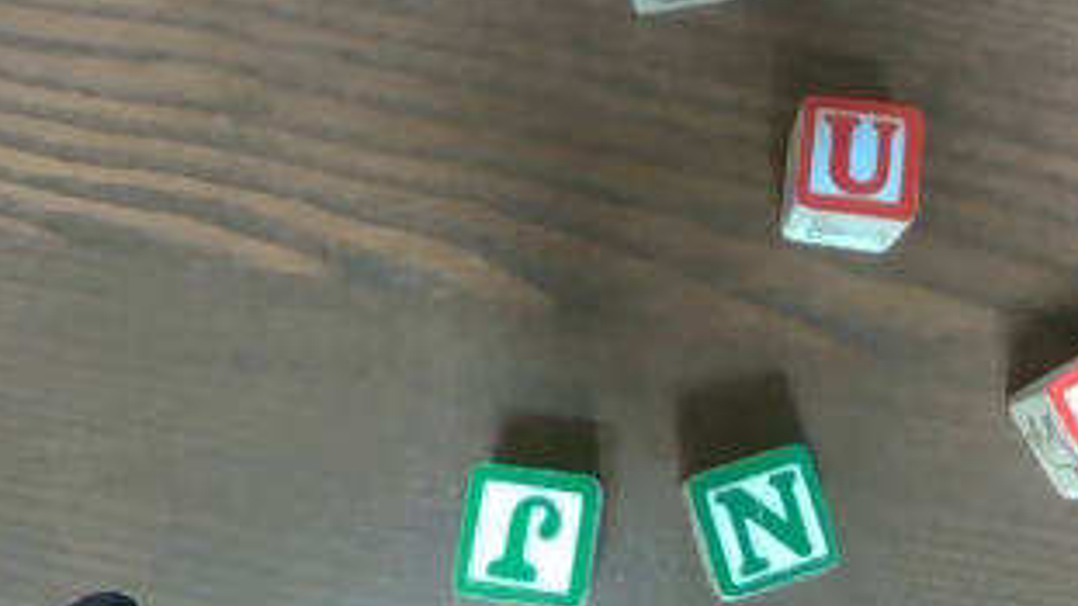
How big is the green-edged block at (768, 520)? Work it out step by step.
Physical size ≈ 3.1 cm
Opposite edges: (698, 544), (826, 502)
Apparent size = sqrt((826 - 698)^2 + (544 - 502)^2) = 135 px
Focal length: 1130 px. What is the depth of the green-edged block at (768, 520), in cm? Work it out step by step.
Depth = focal length * physical size / apparent size = 1130 * 3.1 / 135 = 25.9 cm
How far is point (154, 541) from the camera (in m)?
0.282
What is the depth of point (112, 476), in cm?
28.6
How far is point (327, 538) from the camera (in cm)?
28.4
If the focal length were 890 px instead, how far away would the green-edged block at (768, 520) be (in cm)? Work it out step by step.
Depth = focal length * physical size / apparent size = 890 * 3.1 / 135 = 20.4 cm
